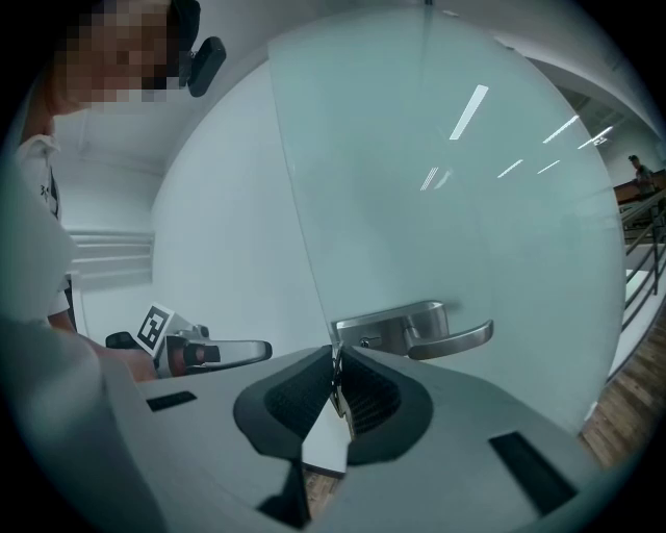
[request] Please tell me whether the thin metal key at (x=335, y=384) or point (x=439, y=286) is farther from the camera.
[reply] Point (x=439, y=286)
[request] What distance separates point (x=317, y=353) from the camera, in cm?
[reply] About 9.1 centimetres
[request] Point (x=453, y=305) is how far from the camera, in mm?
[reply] About 206 millimetres
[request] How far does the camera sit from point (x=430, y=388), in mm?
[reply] About 46 millimetres
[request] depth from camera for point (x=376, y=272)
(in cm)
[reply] About 23.4 centimetres
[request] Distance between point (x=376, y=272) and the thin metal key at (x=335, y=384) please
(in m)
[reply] About 0.168 metres
